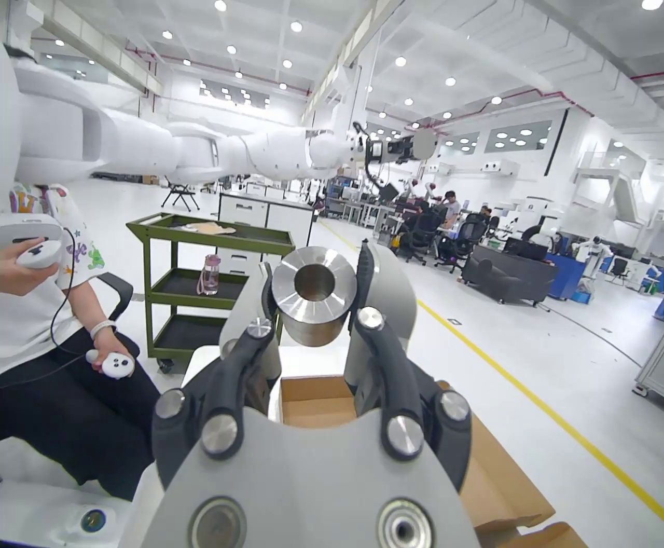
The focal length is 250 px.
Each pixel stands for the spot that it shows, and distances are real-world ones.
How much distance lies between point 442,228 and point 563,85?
2.714 metres

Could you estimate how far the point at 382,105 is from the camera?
20.128 ft

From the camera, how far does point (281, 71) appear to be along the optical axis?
6.102 m

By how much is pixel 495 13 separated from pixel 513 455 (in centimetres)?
417.9

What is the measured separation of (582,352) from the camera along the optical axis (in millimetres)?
2072

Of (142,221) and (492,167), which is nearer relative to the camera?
(142,221)

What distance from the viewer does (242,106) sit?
6.422 metres

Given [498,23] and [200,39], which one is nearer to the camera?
[498,23]

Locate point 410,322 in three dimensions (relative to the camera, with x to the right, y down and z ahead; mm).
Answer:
(35, 23, 98)

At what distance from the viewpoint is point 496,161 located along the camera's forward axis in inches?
208.82

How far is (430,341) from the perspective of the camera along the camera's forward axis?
6.369 feet

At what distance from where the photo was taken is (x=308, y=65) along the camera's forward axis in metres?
5.397

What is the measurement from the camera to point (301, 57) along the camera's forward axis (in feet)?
16.864

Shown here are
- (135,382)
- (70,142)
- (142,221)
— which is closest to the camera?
(70,142)

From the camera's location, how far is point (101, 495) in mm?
522

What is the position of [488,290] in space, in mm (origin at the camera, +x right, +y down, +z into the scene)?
(2155, 347, 3135)

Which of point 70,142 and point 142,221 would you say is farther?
point 142,221

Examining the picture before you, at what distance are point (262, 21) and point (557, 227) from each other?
569.7cm

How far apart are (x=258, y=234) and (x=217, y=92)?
7016mm

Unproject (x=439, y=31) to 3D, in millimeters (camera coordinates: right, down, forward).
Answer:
(1582, -3145, 3100)

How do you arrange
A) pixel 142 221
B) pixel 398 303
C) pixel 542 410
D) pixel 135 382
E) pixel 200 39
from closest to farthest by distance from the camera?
pixel 398 303, pixel 135 382, pixel 142 221, pixel 542 410, pixel 200 39

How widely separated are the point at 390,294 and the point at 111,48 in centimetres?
821.8

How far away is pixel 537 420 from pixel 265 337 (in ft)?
6.385
